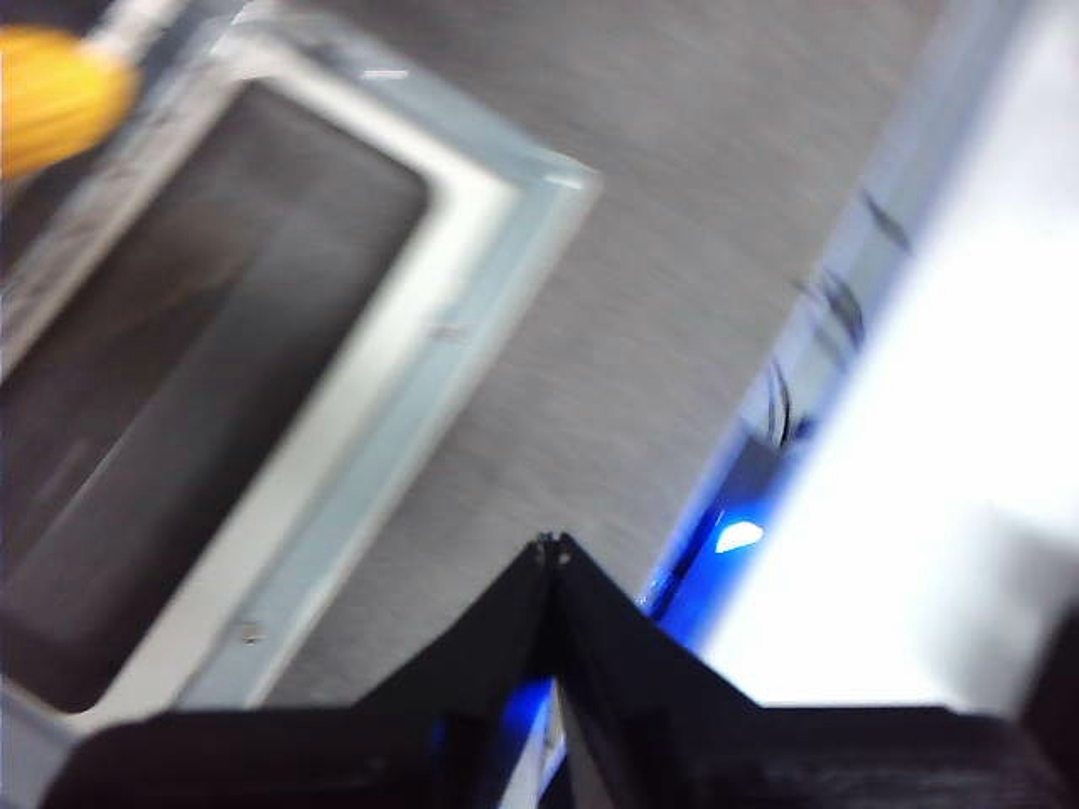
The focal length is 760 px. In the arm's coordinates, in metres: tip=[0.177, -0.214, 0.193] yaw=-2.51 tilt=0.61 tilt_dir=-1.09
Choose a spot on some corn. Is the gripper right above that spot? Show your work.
Corn: at (51, 101)
Spot straight below the gripper: (508, 594)
Error right in the picture ≈ -0.151 m
Error up in the picture ≈ 0.155 m
Picture right, in the arm's axes = (cos(yaw), sin(yaw)) = (cos(-2.51), sin(-2.51)) = (-0.807, -0.590)
Picture up, in the arm's axes = (-sin(yaw), cos(yaw)) = (0.590, -0.807)
Move = error right × picture right + error up × picture up = -0.151 × (-0.807, -0.590) + 0.155 × (0.590, -0.807) = (0.213, -0.036) m
Target = tip + move = (0.177, -0.214) + (0.213, -0.036) = (0.390, -0.250) m
Length of the move = √(0.213² + (-0.036)²) = 0.216 m
Lined up (within 0.02 m)? 0.216 ≥ 0.02, so no
